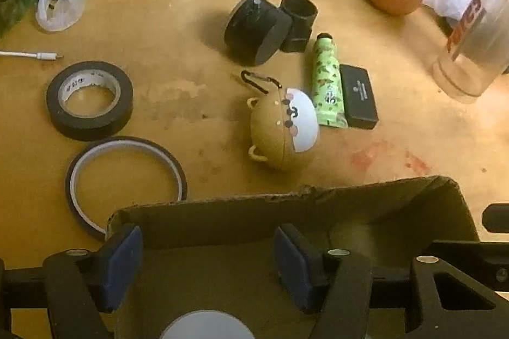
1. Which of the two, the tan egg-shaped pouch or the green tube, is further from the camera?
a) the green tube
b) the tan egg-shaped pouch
a
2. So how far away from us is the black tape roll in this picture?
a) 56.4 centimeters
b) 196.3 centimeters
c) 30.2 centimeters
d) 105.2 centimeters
c
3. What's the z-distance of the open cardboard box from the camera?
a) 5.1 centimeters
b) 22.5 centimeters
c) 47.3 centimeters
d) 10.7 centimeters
b
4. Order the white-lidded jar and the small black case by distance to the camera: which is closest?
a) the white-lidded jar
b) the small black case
a
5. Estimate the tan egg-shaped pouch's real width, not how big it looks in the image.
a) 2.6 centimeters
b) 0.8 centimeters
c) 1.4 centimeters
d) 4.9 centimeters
d
